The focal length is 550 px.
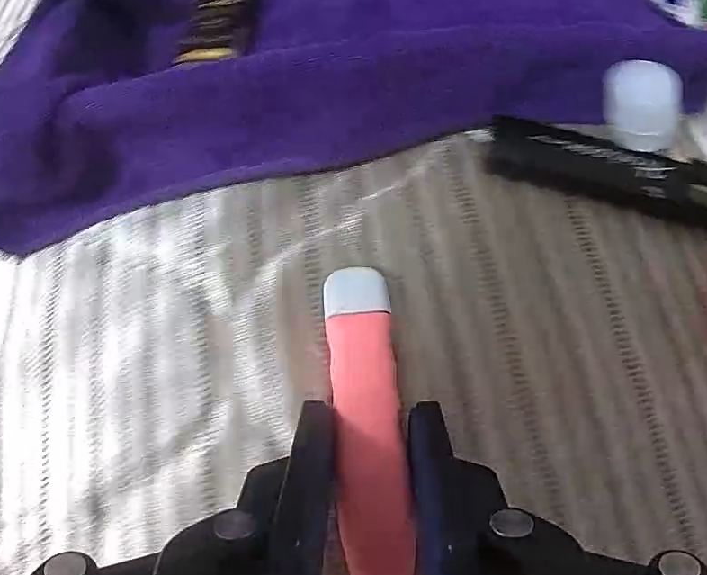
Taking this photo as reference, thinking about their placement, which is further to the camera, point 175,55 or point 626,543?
point 175,55

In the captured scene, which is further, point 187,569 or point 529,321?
point 529,321

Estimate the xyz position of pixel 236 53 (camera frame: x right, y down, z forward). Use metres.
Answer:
(-0.041, -0.081, 0.178)

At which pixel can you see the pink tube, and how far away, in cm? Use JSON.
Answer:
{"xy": [364, 391], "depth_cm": 12.2}

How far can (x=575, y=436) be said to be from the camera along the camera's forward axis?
125 mm

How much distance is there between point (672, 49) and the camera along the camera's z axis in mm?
147

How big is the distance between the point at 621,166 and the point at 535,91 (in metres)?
0.035

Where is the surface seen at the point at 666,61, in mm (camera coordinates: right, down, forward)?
(103, -74, 149)

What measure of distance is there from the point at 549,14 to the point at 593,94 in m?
0.066

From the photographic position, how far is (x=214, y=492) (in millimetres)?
121

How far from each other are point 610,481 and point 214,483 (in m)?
0.095

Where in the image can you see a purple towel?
(423, 31)

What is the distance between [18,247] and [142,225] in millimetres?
43

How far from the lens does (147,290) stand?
14.8 centimetres

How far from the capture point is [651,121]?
145 millimetres

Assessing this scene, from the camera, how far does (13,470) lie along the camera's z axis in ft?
0.403

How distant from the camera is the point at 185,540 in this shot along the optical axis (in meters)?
0.076

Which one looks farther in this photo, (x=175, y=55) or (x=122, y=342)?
(x=175, y=55)

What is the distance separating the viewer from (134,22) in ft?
0.620
